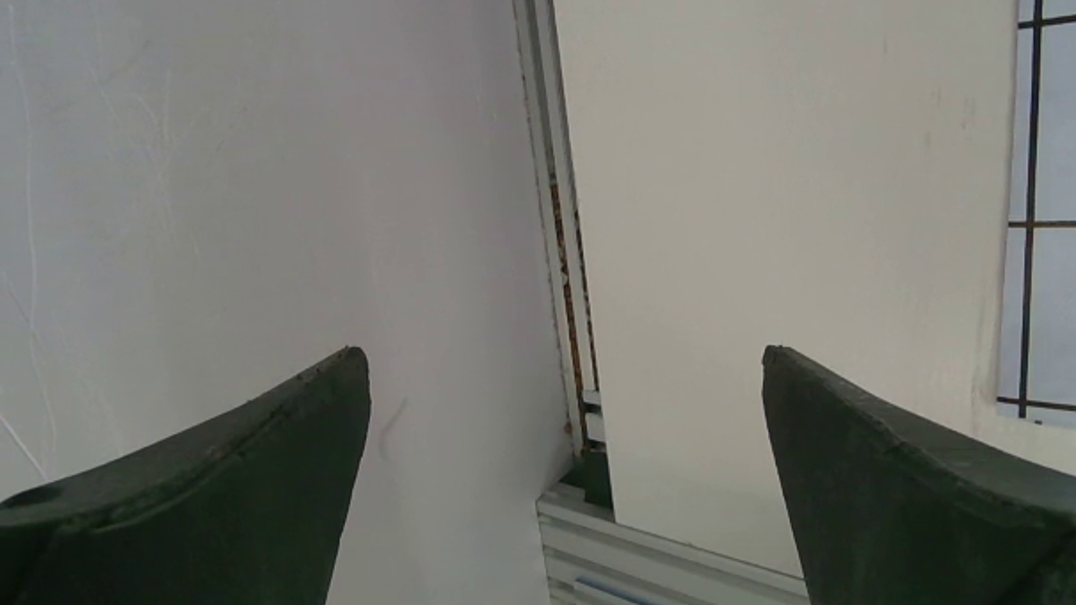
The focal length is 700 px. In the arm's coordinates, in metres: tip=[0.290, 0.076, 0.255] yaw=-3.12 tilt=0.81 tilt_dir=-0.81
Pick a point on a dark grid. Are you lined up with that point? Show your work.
Dark grid: at (1037, 25)
Spot straight below the gripper: (854, 190)
Error right in the picture ~ 0.064 m
Error up in the picture ~ 0.075 m
Picture right, in the arm's axes = (cos(yaw), sin(yaw)) = (cos(-3.12), sin(-3.12)) = (-1.000, -0.022)
Picture up, in the arm's axes = (-sin(yaw), cos(yaw)) = (0.022, -1.000)
Move = error right * picture right + error up * picture up = 0.064 * (-1.000, -0.022) + 0.075 * (0.022, -1.000) = (-0.062, -0.076) m
New position = tip + move = (0.290, 0.076) + (-0.062, -0.076) = (0.228, 0.000) m
Length of the move = sqrt((-0.062)**2 + (-0.076)**2) = 0.098 m
Lined up (within 0.02 m)? 0.098 >= 0.02, so no
